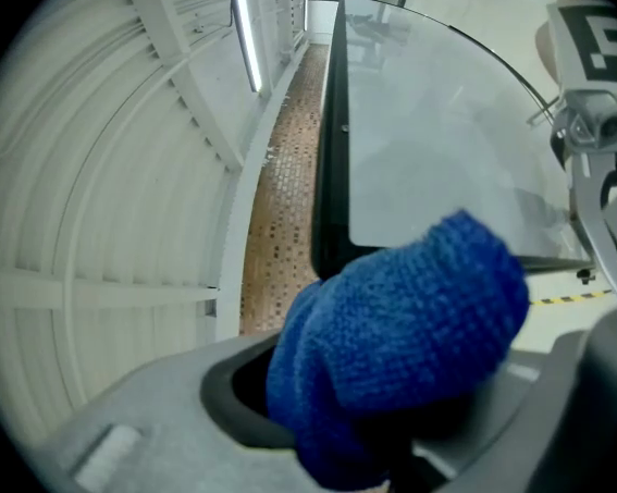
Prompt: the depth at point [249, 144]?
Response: 67.6 in, roughly.

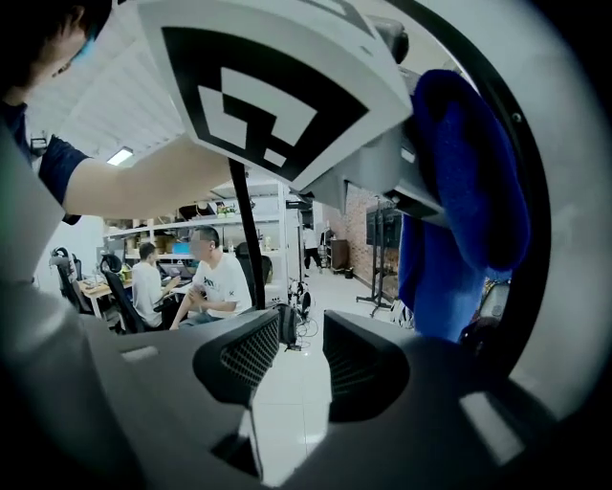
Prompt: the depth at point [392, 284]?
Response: 71.6 in, roughly.

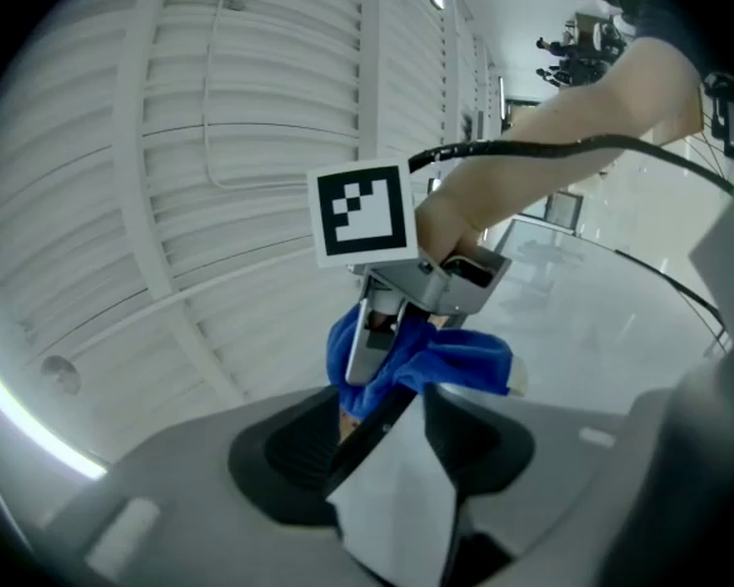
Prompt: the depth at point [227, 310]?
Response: 38.9 in, roughly.

